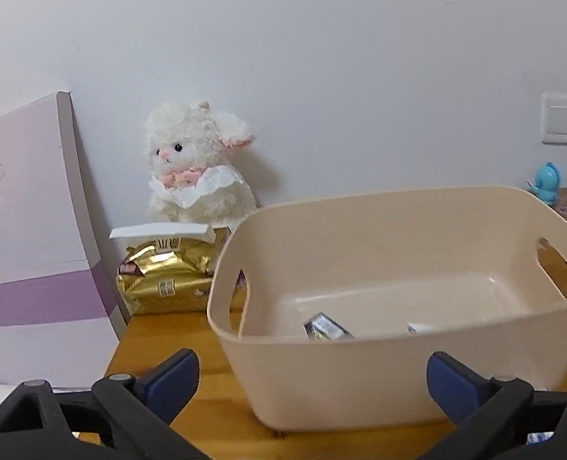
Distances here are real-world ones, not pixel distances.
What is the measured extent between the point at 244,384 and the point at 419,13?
551mm

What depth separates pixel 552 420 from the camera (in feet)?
0.25

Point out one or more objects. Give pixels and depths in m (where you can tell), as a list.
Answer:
- white fluffy toy lamb (197, 168): 0.521 m
- big pink tub (420, 371)

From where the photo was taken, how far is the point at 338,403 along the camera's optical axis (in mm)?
257

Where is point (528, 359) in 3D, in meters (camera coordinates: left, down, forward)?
(-0.169, 0.087, 0.226)

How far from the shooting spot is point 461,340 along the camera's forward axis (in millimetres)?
213

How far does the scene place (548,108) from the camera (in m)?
0.56

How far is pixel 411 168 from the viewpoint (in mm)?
625

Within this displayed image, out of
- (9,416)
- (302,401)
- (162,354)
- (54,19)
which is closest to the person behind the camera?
(9,416)

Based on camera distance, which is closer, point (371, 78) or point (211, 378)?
point (211, 378)

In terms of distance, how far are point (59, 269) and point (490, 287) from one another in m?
0.66

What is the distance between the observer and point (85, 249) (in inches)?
23.66

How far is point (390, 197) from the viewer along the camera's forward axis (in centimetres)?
39.3

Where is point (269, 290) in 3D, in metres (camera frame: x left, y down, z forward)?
(0.016, 0.065, 0.426)

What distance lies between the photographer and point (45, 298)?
627mm

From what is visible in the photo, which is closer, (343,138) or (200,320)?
(200,320)

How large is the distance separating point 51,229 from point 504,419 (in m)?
0.68

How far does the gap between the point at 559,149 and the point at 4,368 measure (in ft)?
4.05
